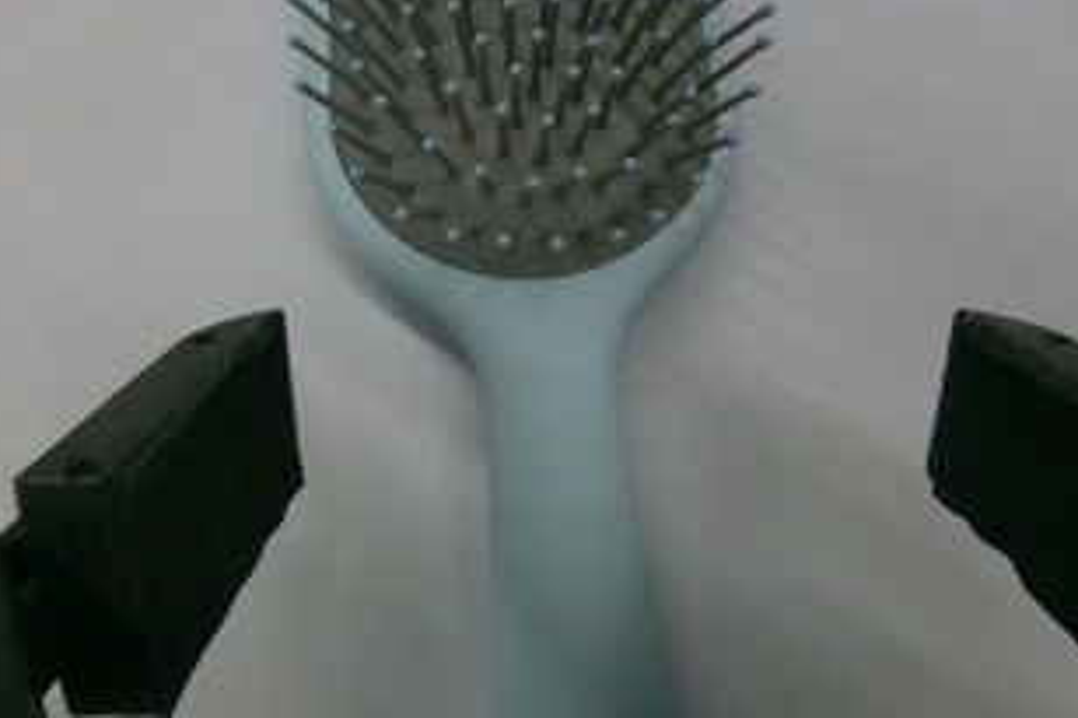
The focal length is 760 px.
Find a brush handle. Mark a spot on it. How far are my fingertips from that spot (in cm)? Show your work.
Where the fingertips would meet: pixel (604, 341), depth ≈ 11.2 cm
Brush handle: pixel (579, 642), depth ≈ 10.8 cm
Ahead = object depth − fingertip depth = 10.8 − 11.2 = -0.4 cm
Right of the fingertips ≈ -0.4 cm
Down from the fingertips ≈ 4.3 cm
Straight-line distance = √(ahead² + right² + down²) = √((-0.4)² + (-0.4)² + 4.3²) = 4.3 cm
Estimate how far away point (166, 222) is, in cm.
13.5
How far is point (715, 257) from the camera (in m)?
0.14
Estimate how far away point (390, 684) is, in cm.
12.0
